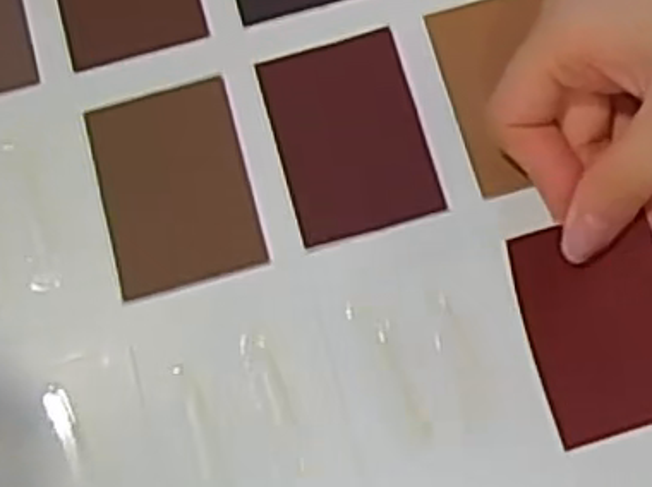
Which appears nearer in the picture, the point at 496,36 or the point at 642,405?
the point at 642,405

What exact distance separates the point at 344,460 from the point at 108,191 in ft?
0.386

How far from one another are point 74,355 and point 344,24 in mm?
140

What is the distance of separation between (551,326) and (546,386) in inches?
0.72

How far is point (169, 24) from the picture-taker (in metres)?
0.350

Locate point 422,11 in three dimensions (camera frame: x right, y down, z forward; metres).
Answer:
(0.033, -0.079, 0.343)

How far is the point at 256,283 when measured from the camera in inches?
12.81

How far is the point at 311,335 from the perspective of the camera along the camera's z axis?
1.052ft

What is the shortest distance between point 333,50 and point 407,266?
0.259 feet

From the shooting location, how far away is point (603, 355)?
306 millimetres

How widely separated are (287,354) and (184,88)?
0.097 meters

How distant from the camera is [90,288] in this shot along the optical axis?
0.329 metres

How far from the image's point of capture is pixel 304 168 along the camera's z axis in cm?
33.4

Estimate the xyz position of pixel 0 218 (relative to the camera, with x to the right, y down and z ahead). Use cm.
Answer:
(-10.6, -0.8, 33.8)

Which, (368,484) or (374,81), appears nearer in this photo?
(368,484)

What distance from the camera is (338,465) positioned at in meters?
0.311

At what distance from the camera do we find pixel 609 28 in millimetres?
278

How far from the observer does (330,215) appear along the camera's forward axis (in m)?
0.329

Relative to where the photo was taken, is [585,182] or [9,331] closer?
[585,182]

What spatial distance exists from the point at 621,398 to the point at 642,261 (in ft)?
0.138

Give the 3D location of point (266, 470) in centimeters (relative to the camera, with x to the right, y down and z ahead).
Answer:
(-1.8, 6.9, 31.3)
